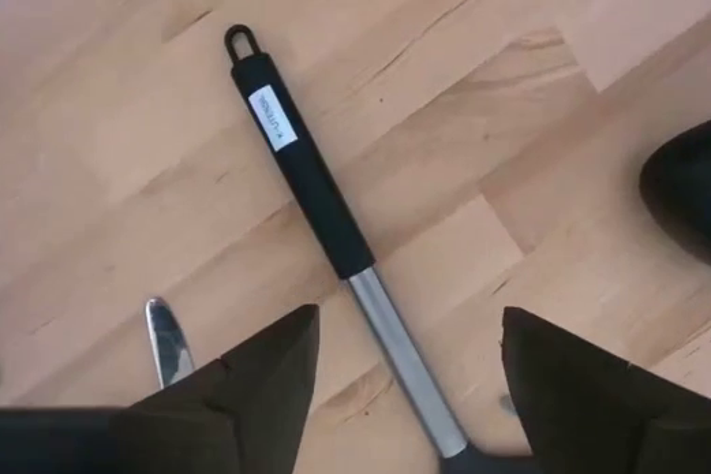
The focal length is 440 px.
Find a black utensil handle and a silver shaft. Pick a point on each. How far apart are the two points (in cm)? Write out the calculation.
Black utensil handle: pixel (257, 75), depth: about 19.4 cm
Silver shaft: pixel (416, 381), depth: about 21.5 cm
Difference across the image: about 15.8 cm
Depth difference = 21.5 - 19.4 = 2.1 cm
Straight-line distance = sqrt(difference across the image^2 + depth difference^2) = sqrt(15.8^2 + 2.1^2) = 15.9 cm
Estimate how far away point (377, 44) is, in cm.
21.3
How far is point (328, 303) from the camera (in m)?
0.220
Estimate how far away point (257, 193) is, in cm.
21.3
